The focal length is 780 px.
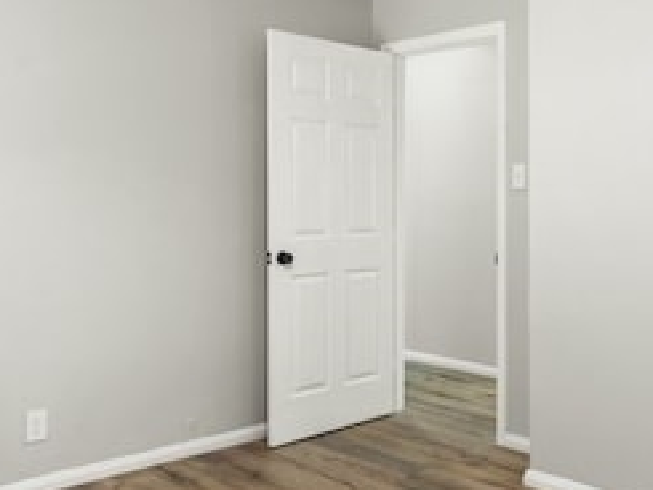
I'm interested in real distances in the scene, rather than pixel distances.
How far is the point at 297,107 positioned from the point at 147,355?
1.40m

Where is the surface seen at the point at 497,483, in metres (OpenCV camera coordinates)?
(0.76, 1.05, 3.39)

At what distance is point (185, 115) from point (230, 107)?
243 millimetres

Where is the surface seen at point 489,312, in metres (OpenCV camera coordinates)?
(1.16, 0.48, 5.41)

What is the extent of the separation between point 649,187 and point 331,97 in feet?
6.34

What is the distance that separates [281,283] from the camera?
4.09 m

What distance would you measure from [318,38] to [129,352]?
1888mm

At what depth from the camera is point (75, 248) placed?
12.2ft

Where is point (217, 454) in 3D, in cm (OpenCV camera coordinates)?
(-49, 101, 403)

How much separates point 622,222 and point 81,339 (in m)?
2.40

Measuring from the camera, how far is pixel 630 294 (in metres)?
2.91

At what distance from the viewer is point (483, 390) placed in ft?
16.5

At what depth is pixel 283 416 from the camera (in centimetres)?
410

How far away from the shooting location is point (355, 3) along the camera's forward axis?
180 inches

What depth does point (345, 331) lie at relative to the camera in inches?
171

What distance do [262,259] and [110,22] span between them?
1354 mm

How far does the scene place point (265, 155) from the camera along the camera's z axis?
13.9ft

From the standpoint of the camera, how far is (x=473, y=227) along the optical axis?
5.55 meters
